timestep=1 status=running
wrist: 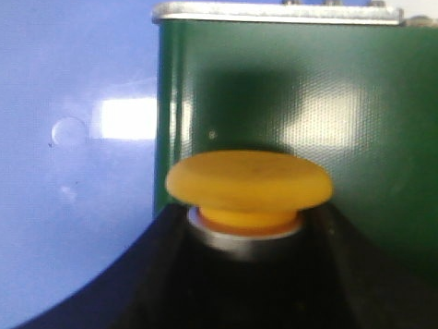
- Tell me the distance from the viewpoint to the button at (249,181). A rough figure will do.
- 0.11 m.
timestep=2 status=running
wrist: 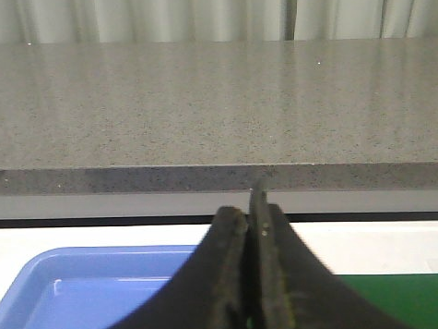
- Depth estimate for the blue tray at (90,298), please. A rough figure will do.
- 0.53 m.
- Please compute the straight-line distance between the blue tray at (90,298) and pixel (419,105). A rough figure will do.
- 0.58 m.
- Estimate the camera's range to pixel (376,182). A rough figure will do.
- 0.60 m.
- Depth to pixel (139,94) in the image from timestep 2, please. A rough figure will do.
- 0.84 m.
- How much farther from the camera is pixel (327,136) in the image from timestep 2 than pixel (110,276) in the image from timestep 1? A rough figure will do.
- 0.57 m.
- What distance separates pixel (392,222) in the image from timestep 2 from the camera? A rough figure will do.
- 0.63 m.
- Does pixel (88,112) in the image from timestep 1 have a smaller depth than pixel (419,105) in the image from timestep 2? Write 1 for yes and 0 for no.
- 1
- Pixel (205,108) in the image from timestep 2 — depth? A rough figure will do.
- 0.77 m.
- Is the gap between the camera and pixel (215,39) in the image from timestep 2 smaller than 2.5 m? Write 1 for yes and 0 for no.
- 1
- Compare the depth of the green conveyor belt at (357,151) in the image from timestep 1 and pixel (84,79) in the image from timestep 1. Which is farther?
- Pixel (84,79) in the image from timestep 1.
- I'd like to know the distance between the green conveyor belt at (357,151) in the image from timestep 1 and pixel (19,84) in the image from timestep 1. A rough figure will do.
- 0.16 m.
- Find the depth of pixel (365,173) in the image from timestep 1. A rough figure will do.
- 0.15 m.
